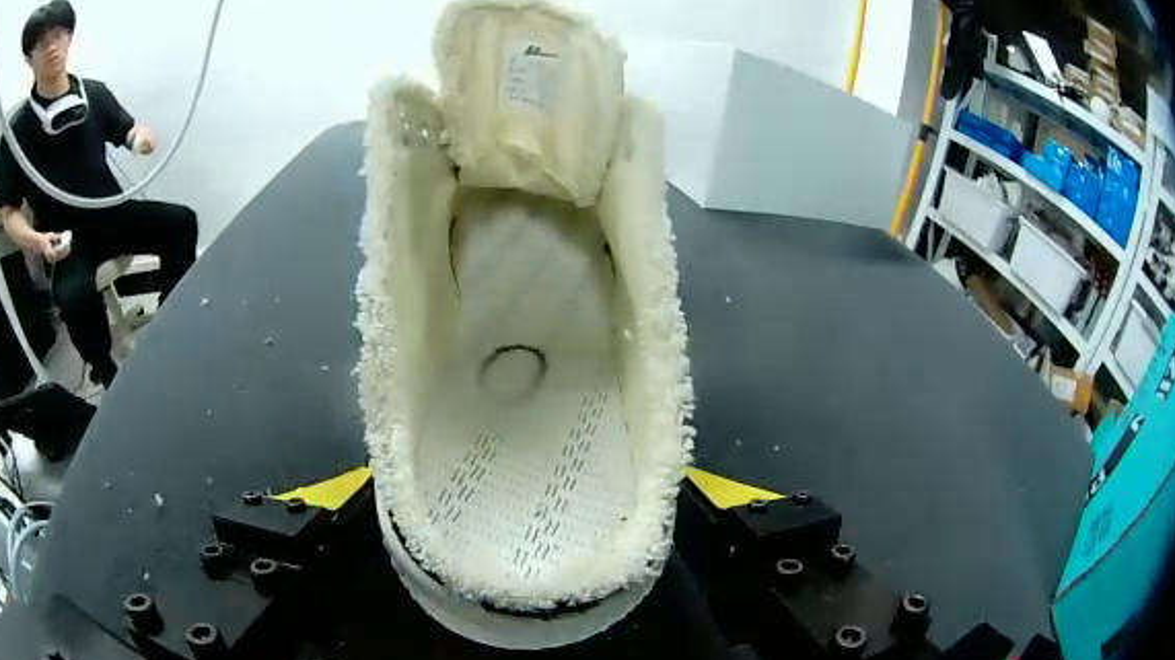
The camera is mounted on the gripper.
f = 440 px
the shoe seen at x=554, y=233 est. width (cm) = 7.4
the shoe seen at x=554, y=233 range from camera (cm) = 15.5
